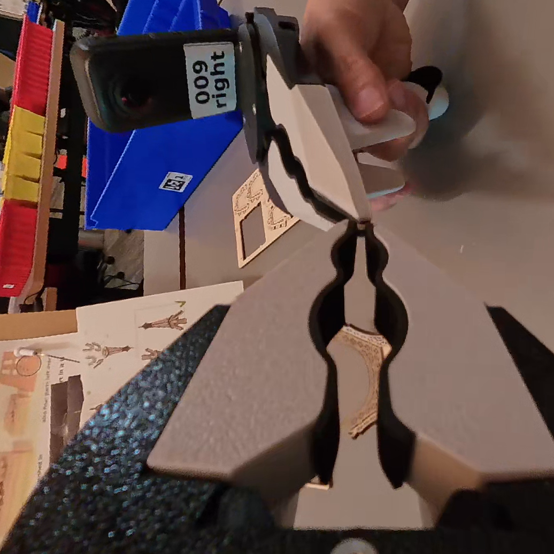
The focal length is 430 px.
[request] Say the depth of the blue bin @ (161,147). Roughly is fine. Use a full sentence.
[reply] The estimated depth of the blue bin @ (161,147) from the camera is 52 centimeters.
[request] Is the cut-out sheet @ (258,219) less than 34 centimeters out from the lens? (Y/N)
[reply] N
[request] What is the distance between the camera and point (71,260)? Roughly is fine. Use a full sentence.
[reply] In this image, the depth of point (71,260) is roughly 192 centimeters.
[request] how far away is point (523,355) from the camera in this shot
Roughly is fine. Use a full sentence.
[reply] The camera sees point (523,355) at a depth of 8 centimeters.
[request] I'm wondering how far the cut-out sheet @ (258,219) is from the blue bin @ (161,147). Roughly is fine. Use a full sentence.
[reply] The Euclidean distance from the blue bin @ (161,147) to the cut-out sheet @ (258,219) measures 15 centimeters.
